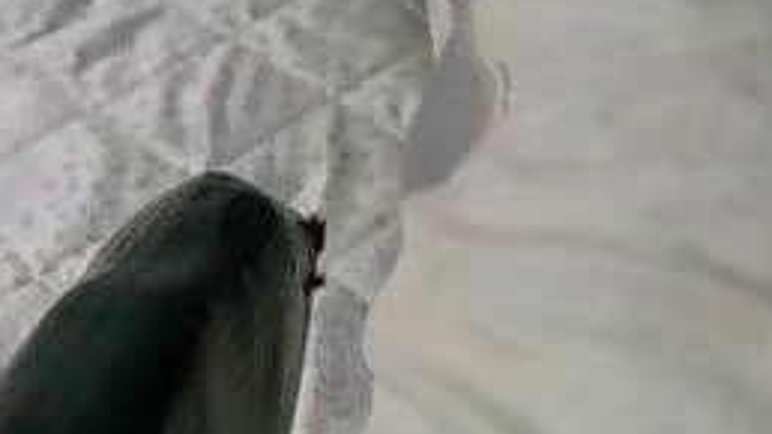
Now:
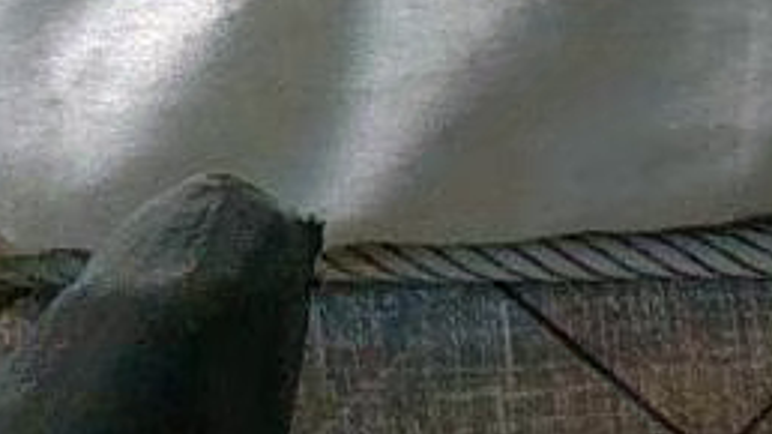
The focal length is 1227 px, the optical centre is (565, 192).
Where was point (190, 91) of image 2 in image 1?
out of view
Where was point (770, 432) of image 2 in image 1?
out of view
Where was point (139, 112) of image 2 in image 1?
out of view
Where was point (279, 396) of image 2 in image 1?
on the gripper
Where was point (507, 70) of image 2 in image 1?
out of view
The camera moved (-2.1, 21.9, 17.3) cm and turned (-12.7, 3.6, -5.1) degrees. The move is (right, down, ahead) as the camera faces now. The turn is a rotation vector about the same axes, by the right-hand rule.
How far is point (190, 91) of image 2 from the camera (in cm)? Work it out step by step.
Same point in image 1: out of view, so can't triangulate
Depth ≈ 14.9 cm
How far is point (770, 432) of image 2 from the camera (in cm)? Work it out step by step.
Same point in image 1: out of view, so can't triangulate
Depth ≈ 21.5 cm
